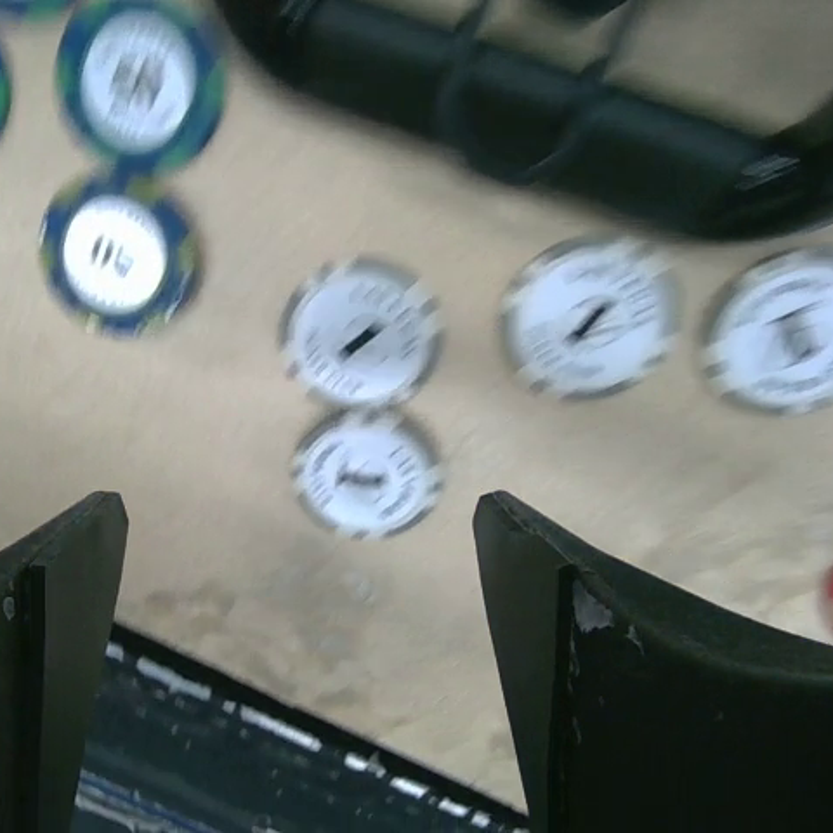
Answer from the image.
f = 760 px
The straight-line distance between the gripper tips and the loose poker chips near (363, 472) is 0.06 meters.
